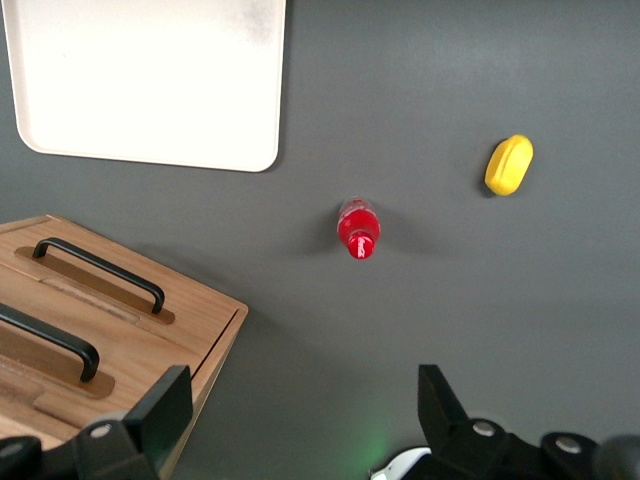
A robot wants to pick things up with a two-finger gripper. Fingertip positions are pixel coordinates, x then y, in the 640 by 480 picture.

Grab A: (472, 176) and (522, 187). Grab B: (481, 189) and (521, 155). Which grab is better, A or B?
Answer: A

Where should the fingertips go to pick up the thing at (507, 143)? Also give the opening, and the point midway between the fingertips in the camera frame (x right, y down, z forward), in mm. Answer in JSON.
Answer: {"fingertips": [[486, 193], [518, 132]], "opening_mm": 90, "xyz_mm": [245, -106, 529]}

